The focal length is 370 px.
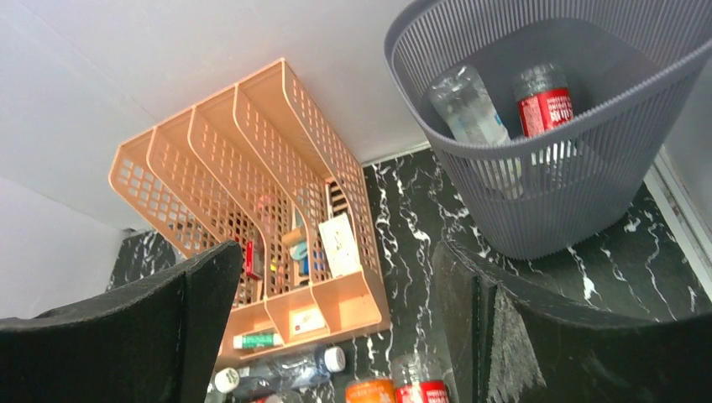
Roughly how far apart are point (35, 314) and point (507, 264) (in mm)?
942

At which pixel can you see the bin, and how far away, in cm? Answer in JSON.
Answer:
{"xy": [537, 210], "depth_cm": 37.2}

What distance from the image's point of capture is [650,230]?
45.9 cm

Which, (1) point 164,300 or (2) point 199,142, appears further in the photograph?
(2) point 199,142

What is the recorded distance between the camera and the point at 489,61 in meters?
0.475

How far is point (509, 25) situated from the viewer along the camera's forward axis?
0.443 meters

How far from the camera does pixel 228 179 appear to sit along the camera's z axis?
584 millimetres

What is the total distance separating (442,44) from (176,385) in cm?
44.9

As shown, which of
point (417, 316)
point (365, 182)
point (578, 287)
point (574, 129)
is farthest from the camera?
point (365, 182)

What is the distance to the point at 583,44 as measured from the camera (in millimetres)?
425

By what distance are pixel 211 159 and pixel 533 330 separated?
56.3cm

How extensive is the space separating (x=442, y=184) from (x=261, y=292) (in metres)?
0.377

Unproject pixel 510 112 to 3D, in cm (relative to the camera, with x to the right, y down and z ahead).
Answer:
(22.9, -13.9, 54.1)

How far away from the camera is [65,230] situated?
2.804 feet

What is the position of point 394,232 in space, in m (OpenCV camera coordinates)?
(0.064, 0.046, 0.618)

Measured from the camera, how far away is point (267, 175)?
69.2 cm

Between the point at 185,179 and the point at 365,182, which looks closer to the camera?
the point at 185,179

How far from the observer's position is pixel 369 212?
646 millimetres
